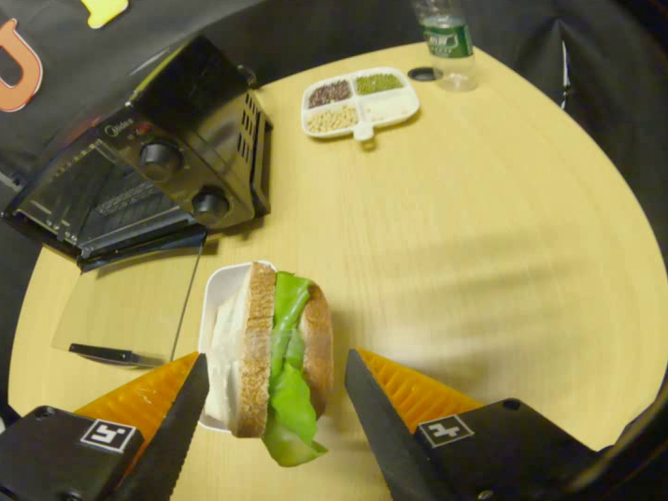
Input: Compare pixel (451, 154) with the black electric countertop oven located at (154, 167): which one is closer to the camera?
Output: the black electric countertop oven located at (154, 167)
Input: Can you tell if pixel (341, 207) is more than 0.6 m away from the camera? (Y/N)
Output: N
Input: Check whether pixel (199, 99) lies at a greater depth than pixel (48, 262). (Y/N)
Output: N
